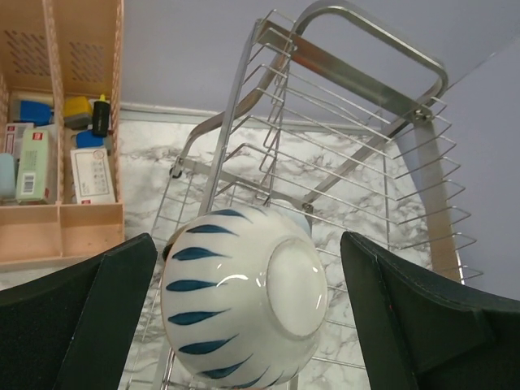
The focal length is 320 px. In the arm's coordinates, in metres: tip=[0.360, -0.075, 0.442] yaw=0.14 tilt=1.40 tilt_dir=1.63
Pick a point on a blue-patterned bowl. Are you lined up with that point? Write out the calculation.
Blue-patterned bowl: at (244, 301)
Spot straight below the gripper: (235, 250)
Offset right in the image ≈ 0.007 m
Offset up in the image ≈ -0.025 m
Image right, in the arm's axes = (cos(yaw), sin(yaw)) = (cos(0.14), sin(0.14)) = (0.990, 0.140)
Image up, in the arm's axes = (-sin(yaw), cos(yaw)) = (-0.140, 0.990)
Move = offset right * image right + offset up * image up = 0.007 * (0.990, 0.140) + (-0.025) * (-0.140, 0.990) = (0.010, -0.024) m
Target = tip + move = (0.360, -0.075) + (0.010, -0.024) = (0.370, -0.099) m
Distance to move = sqrt(0.010^2 + (-0.024)^2) = 0.026 m
Lined up (within 0.02 m)? 0.026 >= 0.02, so no
